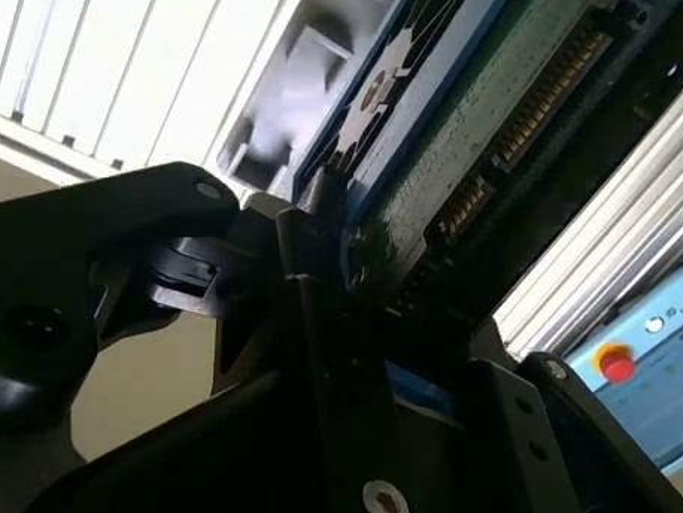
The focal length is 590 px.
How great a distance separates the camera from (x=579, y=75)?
87 millimetres

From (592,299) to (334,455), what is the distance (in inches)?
21.66

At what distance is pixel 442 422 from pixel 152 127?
16.67 inches

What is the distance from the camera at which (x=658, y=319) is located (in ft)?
1.721

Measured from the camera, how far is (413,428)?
8.8cm

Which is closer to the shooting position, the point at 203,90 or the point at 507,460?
the point at 507,460

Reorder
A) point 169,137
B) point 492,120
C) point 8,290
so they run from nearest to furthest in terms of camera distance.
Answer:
point 8,290 < point 492,120 < point 169,137

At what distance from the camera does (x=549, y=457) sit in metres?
0.083

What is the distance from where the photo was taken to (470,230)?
0.317ft

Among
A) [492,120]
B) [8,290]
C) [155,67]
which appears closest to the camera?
[8,290]

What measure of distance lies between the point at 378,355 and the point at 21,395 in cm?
4.7

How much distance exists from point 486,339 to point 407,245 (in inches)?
0.99

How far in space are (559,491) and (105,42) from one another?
446 millimetres

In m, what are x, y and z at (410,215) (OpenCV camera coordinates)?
(0.013, -0.007, 0.107)

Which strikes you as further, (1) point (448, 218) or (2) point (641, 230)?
(2) point (641, 230)

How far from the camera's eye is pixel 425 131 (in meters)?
0.114

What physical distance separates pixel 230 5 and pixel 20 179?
1163 mm

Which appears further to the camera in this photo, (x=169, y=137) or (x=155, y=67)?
(x=169, y=137)

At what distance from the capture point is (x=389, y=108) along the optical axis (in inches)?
5.34

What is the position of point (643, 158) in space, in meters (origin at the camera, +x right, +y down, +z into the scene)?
(0.253, -0.082, 0.487)

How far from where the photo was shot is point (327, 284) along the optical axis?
9.8 cm

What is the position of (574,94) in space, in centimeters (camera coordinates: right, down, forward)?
(3.5, -2.4, 8.8)

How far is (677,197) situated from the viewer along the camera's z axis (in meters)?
0.506
